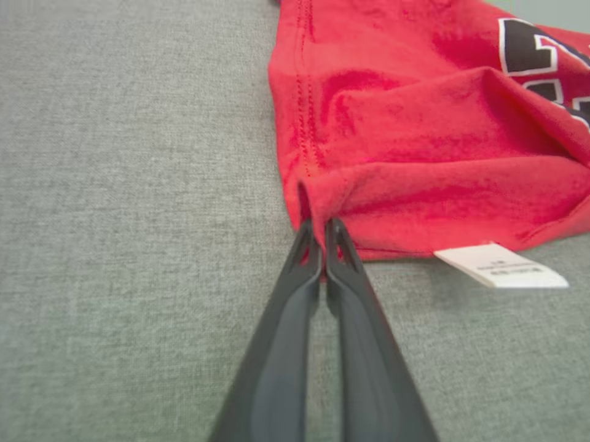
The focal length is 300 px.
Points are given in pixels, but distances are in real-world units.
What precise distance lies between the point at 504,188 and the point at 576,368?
7.6cm

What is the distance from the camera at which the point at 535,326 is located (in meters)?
0.112

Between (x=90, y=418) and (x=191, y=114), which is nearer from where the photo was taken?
(x=90, y=418)

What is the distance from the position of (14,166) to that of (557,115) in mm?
242

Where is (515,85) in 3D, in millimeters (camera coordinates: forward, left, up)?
(135, -107, 66)

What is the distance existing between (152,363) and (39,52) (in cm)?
16.9

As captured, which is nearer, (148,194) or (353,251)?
(353,251)

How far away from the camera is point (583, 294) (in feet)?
0.399

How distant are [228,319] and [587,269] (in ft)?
0.527

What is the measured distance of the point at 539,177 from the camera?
132 millimetres

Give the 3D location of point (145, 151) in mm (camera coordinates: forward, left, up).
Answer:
(126, 62, 29)

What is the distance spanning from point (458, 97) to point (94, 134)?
0.539 feet

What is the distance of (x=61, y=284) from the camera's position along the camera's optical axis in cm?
9.7

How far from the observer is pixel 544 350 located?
109mm

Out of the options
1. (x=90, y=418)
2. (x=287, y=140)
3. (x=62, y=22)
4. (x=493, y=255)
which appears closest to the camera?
(x=90, y=418)

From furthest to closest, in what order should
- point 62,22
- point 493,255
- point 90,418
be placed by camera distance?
point 62,22 > point 493,255 > point 90,418

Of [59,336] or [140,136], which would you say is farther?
[140,136]

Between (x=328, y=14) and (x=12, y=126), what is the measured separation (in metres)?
0.176

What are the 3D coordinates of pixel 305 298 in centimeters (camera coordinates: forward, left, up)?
(7.3, -0.3, -1.9)

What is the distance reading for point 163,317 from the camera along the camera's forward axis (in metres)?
0.097

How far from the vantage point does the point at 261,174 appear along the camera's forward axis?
12.8cm

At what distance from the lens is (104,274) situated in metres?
0.100

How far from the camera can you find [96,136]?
127mm
